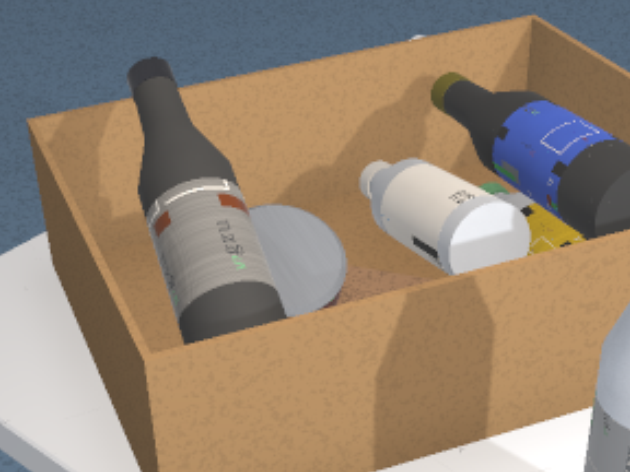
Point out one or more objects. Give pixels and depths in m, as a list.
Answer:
- bottle (442, 217): 0.749 m

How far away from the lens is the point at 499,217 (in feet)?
2.44

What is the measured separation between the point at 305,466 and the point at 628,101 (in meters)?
0.36

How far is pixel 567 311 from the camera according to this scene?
669 mm

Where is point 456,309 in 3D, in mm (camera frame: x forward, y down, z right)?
(635, 39, 75)

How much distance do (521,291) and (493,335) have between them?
29 mm

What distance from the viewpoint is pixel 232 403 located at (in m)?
0.61

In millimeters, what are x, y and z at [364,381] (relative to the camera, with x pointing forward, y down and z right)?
(634, 79, 27)

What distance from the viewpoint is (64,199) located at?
2.342ft

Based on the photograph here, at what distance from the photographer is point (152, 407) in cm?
58.6

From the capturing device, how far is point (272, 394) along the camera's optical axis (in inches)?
24.14

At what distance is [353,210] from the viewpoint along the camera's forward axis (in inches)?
36.14

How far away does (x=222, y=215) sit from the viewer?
67.0 centimetres
